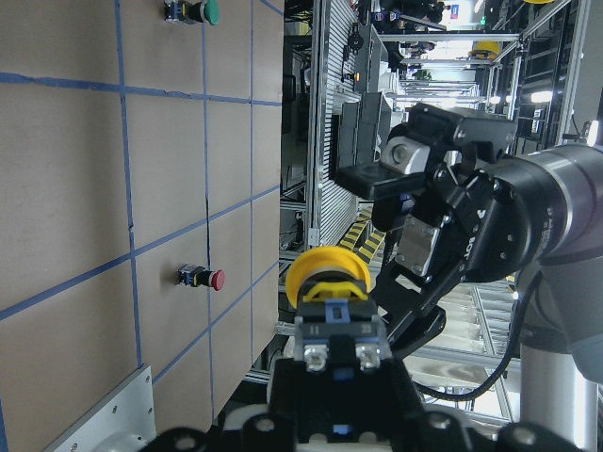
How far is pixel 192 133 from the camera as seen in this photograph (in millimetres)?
798

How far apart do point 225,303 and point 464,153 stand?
86.8 cm

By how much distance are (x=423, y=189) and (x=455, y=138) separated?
0.027 metres

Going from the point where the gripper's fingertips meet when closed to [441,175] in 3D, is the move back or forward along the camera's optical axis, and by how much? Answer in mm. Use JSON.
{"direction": "forward", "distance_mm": 47}

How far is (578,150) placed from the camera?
334 mm

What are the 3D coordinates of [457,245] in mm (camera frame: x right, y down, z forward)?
(86, 10, 246)

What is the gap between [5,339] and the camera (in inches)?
18.28

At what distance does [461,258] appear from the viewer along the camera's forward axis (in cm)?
24.9

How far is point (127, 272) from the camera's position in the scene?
0.656 meters

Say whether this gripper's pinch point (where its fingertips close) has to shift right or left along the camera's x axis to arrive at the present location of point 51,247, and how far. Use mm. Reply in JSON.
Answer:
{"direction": "left", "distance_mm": 310}

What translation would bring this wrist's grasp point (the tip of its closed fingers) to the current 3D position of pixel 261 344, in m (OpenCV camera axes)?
(-0.140, 0.291, 1.149)

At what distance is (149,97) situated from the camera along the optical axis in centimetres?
66.3

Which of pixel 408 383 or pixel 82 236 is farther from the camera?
pixel 82 236

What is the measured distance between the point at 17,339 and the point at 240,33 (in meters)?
0.743

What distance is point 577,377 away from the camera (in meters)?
0.426

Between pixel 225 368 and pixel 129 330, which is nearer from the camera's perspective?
pixel 129 330

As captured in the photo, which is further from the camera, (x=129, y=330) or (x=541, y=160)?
(x=129, y=330)

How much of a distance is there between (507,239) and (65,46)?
51.2 cm

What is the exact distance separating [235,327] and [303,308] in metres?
0.982

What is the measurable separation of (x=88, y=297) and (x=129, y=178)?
0.177 meters

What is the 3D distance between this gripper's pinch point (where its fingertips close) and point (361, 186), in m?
0.079

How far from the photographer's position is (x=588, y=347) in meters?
0.342

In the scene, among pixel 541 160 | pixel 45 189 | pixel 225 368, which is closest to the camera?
pixel 541 160

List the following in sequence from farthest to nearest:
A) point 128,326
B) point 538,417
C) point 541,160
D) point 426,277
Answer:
point 128,326
point 538,417
point 541,160
point 426,277

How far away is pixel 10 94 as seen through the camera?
44.3cm

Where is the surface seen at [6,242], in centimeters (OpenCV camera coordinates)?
(-31.1, 1.5, 45.5)

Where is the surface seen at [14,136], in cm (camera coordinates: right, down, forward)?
(-30.0, -9.5, 45.1)
